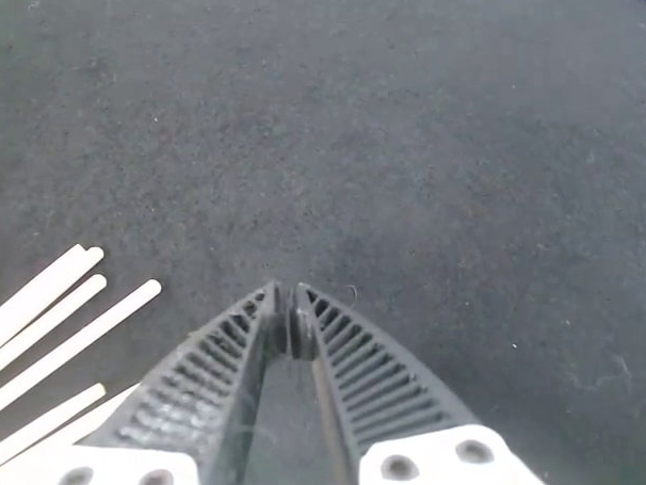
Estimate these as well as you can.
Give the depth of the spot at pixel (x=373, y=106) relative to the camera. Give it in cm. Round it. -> Estimated at 21cm.
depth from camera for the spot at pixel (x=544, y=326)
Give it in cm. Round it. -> 17cm from the camera.
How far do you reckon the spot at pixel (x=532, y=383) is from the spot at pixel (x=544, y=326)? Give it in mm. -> I get 20mm.
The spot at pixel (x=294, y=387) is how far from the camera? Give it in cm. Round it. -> About 17cm.
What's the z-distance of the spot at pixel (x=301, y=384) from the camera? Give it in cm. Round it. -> The spot at pixel (x=301, y=384) sits about 17cm away.
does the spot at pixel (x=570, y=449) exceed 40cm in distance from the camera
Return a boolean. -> false
